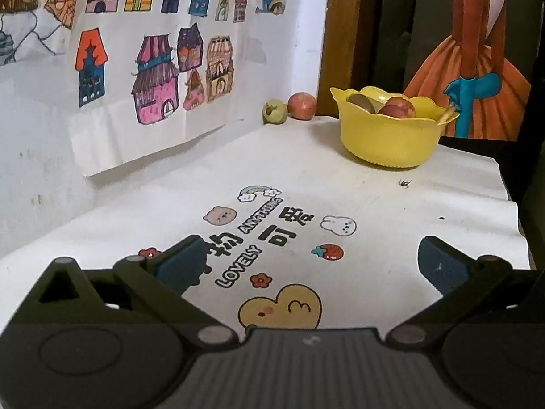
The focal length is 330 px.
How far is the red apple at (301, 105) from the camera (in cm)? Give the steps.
True size ≈ 6.4 cm
Edges: (301, 92), (301, 120)
Size in the image = 120 − 92 = 28 px
Depth = focal length × true size / size in the image = 330 × 6.4 / 28 = 75.4 cm
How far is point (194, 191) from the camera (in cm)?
40.4
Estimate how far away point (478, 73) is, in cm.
102.8
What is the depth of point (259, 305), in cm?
24.4
